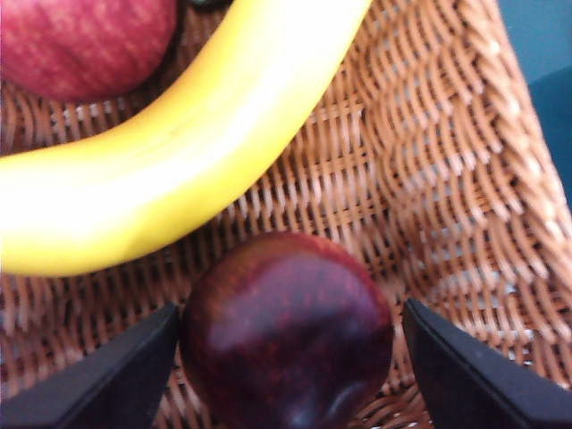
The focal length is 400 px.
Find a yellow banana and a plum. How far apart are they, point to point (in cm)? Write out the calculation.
Yellow banana: at (179, 152), depth: about 12.2 cm
Plum: at (286, 331), depth: about 10.1 cm
Difference in the image plane: about 5.8 cm
Depth difference = 12.2 - 10.1 = 2.1 cm
Straight-line distance = sqrt(difference in the image plane^2 + depth difference^2) = sqrt(5.8^2 + 2.1^2) = 6.2 cm
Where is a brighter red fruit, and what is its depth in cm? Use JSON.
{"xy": [80, 40], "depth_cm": 11.4}
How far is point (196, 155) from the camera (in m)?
0.124
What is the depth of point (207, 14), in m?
0.163
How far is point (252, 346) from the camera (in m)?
0.100
